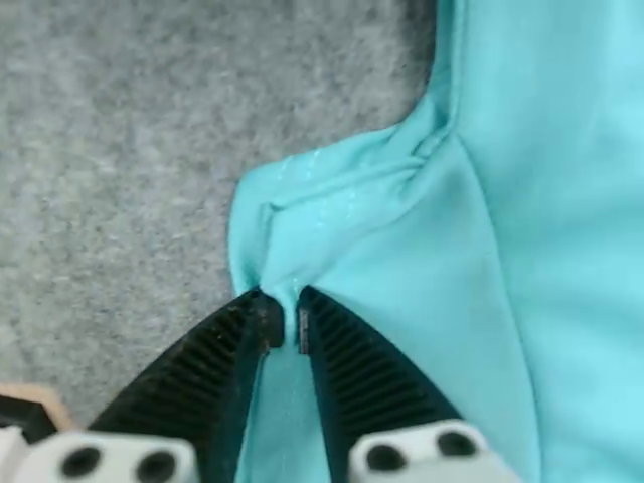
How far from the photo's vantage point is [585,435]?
131 mm

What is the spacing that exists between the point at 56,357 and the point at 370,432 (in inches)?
3.55

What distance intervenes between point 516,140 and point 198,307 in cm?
8.8

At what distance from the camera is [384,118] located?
0.340ft

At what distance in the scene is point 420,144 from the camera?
0.341 ft

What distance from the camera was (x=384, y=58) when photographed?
0.10m

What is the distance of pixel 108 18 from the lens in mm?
92

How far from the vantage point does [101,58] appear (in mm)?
95

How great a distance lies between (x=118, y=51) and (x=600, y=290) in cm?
12.5

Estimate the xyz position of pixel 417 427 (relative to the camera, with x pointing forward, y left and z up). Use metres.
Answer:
(0.083, -0.018, -0.035)

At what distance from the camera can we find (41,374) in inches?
4.97

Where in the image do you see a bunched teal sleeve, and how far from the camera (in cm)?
[332, 191], 10.6 cm

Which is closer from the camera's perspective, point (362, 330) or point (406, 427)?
point (406, 427)

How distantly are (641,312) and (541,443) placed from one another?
1.87 inches

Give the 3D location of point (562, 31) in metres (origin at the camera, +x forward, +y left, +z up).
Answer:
(0.094, -0.051, 0.042)

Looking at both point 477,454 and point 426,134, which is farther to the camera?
point 426,134

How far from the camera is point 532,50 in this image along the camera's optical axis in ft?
0.32
